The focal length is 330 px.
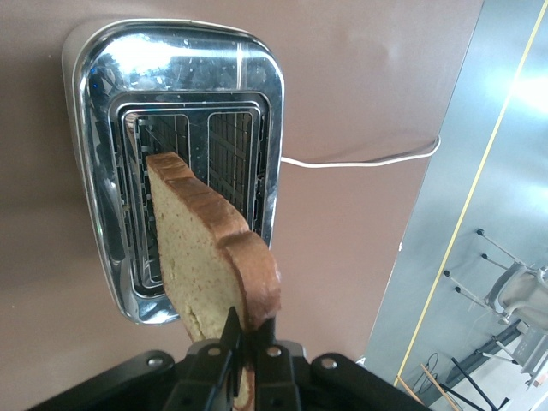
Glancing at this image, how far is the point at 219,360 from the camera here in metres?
0.113

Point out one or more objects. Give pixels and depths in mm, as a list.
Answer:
- bread (201, 258): 166 mm

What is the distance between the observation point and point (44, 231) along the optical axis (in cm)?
38.5

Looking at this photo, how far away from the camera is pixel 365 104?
1.865 feet

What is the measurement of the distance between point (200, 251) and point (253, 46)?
0.517 feet

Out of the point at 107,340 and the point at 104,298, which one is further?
the point at 107,340

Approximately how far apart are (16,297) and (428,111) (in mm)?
744

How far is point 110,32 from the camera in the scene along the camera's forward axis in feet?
0.639

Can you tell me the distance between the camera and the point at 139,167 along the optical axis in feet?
0.764

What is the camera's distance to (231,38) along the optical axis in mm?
229

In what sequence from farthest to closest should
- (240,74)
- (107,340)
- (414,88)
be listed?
(414,88) > (107,340) > (240,74)

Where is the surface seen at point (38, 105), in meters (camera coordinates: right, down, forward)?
(-0.241, -0.102, 0.331)

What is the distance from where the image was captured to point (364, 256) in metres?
0.773

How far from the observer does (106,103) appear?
0.670 feet

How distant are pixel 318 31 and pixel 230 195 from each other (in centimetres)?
29.2

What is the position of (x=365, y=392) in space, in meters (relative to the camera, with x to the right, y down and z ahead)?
(0.026, 0.054, 0.095)

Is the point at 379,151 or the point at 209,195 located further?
the point at 379,151

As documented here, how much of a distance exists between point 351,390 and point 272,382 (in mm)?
23
